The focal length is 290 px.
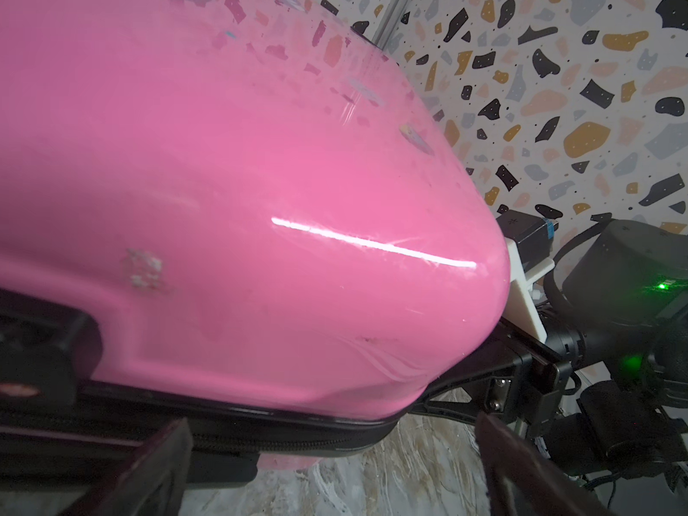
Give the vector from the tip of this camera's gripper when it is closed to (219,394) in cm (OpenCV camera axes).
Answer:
(-4.5, -0.5, 1.4)

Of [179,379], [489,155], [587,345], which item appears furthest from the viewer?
[489,155]

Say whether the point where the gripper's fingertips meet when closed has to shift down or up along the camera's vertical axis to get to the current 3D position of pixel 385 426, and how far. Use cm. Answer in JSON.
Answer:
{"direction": "down", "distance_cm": 2.6}

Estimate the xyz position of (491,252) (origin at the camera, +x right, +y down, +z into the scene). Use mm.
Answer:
(55, -2, 112)

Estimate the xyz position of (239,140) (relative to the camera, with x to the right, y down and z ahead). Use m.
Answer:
(-0.029, -0.030, 0.081)

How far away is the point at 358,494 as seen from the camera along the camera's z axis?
25.1cm

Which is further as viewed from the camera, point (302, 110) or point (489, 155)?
point (489, 155)

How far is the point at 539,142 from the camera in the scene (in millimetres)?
619

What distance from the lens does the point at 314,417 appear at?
12.4cm

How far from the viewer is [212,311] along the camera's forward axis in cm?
8.5

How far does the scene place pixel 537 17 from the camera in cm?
57.9

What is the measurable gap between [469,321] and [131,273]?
0.361 feet

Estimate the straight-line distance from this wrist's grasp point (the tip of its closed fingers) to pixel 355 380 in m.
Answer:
0.025

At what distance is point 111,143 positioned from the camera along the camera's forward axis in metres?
0.068

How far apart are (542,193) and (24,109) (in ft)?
2.487

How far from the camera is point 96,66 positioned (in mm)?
73

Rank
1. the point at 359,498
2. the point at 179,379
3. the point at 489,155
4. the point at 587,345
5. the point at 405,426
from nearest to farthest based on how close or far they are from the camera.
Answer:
the point at 179,379 → the point at 587,345 → the point at 359,498 → the point at 405,426 → the point at 489,155

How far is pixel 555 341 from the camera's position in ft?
0.665

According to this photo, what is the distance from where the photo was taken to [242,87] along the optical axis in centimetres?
9.5

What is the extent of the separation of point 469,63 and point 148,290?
2.565 ft

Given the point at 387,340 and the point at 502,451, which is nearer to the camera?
the point at 502,451

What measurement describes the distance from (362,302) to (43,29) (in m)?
0.108

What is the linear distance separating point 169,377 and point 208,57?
10.4 centimetres

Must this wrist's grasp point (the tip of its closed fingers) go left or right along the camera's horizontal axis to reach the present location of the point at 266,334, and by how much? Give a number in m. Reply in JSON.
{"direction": "left", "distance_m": 0.022}

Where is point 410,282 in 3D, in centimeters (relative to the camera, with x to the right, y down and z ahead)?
(2.2, 0.8, 9.5)

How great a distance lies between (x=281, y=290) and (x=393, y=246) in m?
0.037

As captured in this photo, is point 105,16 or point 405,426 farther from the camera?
point 405,426
